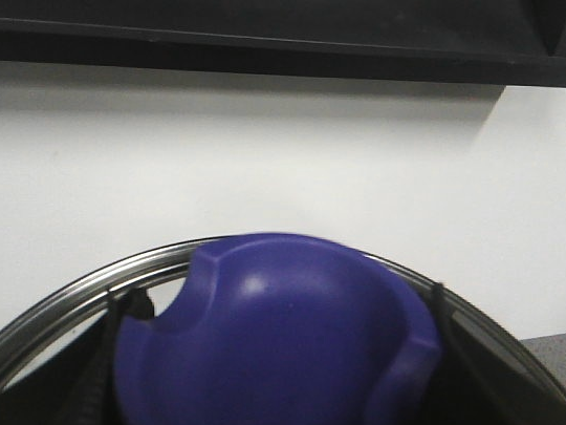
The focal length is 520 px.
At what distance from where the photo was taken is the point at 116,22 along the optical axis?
29.0cm

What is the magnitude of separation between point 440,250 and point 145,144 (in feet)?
0.974

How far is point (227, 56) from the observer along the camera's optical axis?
307 mm

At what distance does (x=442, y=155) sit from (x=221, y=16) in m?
0.245

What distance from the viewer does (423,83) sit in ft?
1.402

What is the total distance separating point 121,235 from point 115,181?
1.76 inches

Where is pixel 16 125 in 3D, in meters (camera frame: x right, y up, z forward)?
(-0.177, 0.058, 0.342)

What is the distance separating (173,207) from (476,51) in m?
0.248

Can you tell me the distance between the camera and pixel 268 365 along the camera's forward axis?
10.8 cm

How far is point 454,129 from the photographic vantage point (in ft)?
1.487

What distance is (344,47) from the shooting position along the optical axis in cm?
32.2

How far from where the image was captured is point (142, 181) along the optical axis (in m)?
0.384

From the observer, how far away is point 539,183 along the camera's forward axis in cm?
50.6

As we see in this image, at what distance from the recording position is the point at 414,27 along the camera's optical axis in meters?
0.349

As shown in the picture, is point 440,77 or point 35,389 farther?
point 440,77

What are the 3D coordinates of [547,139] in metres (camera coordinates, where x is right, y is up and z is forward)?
(0.248, 0.069, 0.487)

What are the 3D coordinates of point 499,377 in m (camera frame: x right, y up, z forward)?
(0.033, -0.025, 0.082)

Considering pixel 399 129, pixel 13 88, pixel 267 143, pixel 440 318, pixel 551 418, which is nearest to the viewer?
pixel 551 418

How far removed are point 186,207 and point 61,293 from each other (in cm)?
24.5

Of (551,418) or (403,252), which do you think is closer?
(551,418)

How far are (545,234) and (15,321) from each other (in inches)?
20.44

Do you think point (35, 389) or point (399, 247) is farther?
point (399, 247)

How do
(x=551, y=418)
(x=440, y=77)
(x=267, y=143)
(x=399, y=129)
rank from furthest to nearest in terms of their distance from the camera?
(x=399, y=129), (x=267, y=143), (x=440, y=77), (x=551, y=418)
